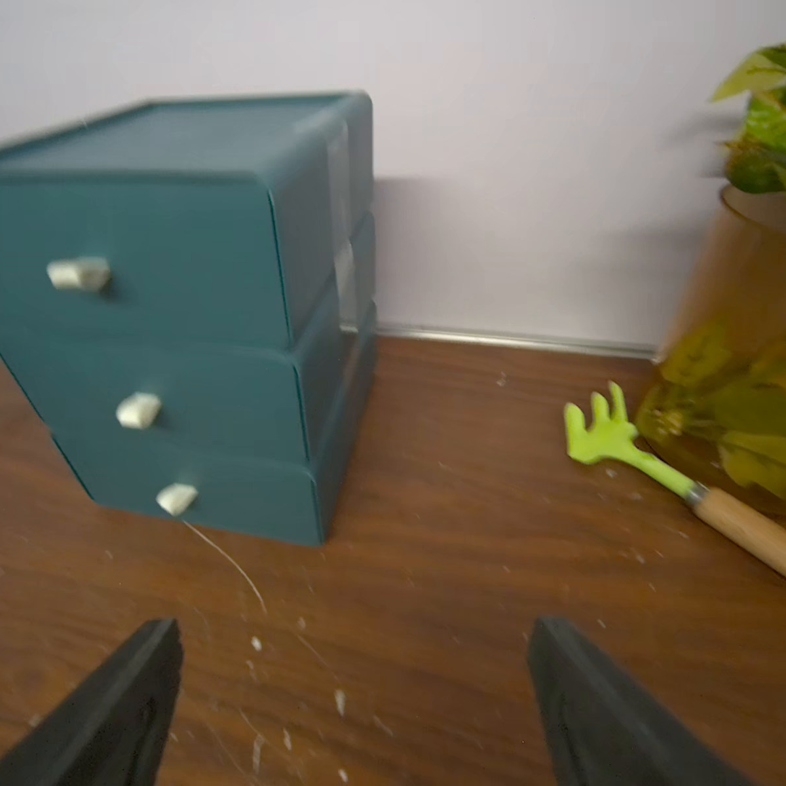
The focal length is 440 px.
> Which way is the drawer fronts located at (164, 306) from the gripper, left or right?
Left.
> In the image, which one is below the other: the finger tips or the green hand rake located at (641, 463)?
The finger tips.
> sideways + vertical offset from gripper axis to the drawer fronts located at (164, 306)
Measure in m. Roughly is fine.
0.09 metres left / 0.03 metres up.
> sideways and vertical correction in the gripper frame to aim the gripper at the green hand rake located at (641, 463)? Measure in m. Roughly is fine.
0.23 metres right / 0.11 metres down.
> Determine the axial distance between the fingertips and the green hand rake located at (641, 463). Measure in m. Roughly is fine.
Roughly 0.22 metres.
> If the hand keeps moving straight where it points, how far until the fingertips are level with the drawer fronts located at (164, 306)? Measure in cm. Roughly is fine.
Roughly 15 centimetres.
